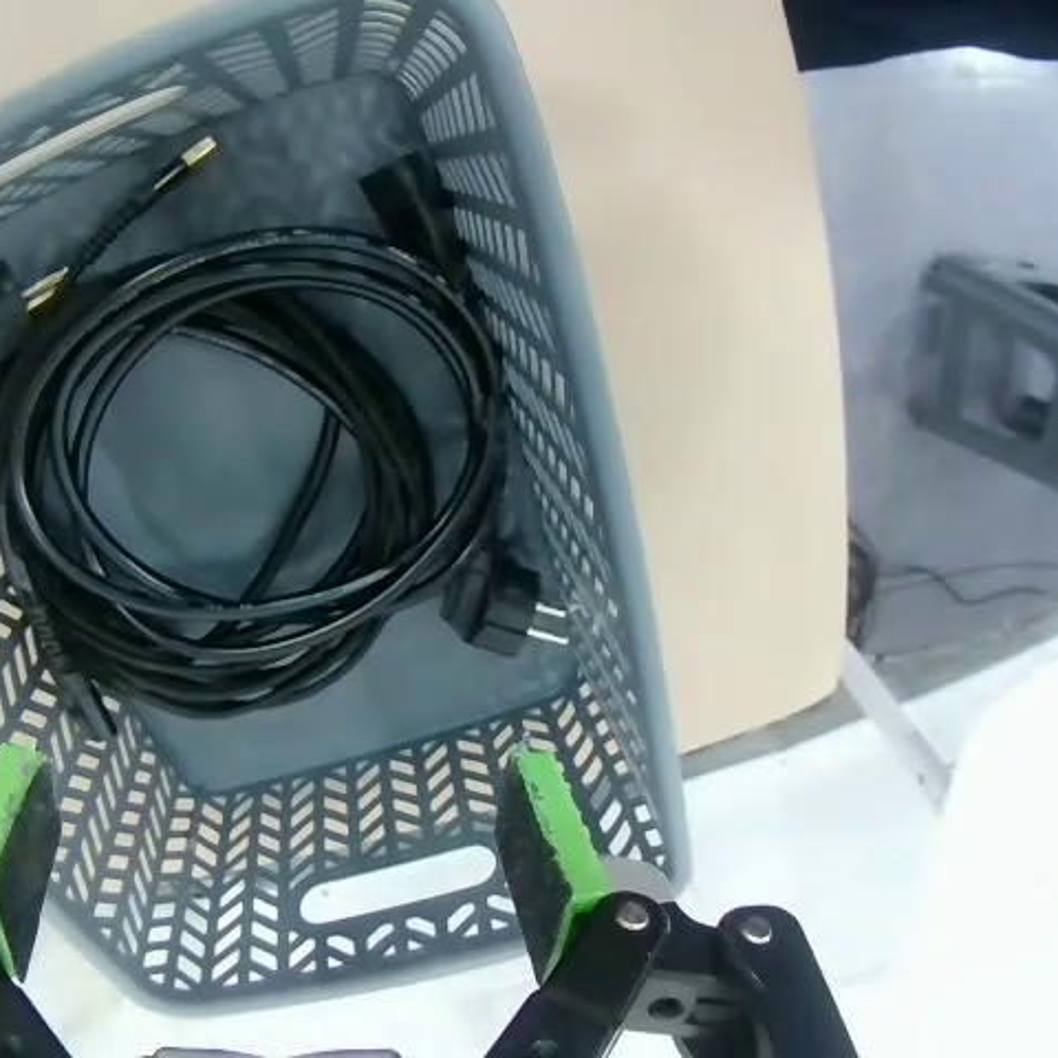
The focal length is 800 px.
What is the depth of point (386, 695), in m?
0.360
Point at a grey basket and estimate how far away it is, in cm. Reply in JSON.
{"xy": [184, 876], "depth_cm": 33.6}
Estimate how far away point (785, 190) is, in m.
0.269
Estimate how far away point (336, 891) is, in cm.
31.5
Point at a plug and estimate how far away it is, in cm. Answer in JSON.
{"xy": [492, 605], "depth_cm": 30.6}
